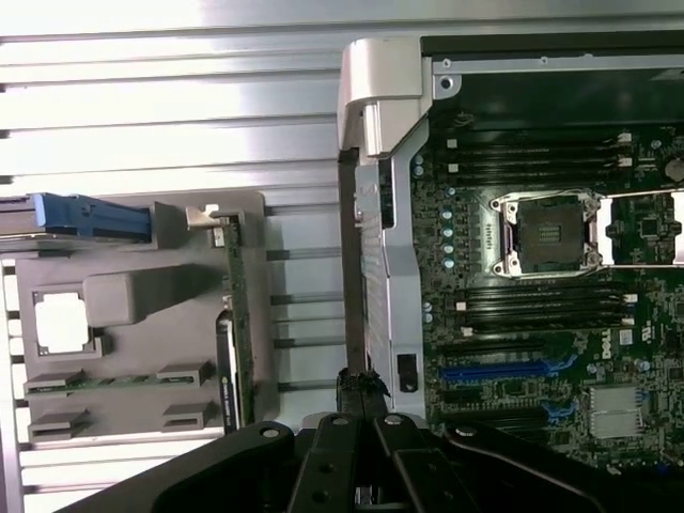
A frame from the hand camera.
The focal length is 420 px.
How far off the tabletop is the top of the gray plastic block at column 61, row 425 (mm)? Its top is 33 millimetres up.
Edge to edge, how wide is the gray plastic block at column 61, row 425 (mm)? I'd put it at 22 millimetres.
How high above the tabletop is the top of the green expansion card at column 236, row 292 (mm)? It reaches 79 millimetres.
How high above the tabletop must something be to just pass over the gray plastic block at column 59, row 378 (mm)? Its top is 34 millimetres up.
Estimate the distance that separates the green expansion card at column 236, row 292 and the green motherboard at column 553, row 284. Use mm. Close to 267 millimetres.
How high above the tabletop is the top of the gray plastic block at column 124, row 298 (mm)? It reaches 147 millimetres.
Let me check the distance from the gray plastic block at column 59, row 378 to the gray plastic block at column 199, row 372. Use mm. That's roughly 115 millimetres.
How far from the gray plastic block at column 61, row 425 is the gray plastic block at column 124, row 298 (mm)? Roughly 200 millimetres in a straight line.
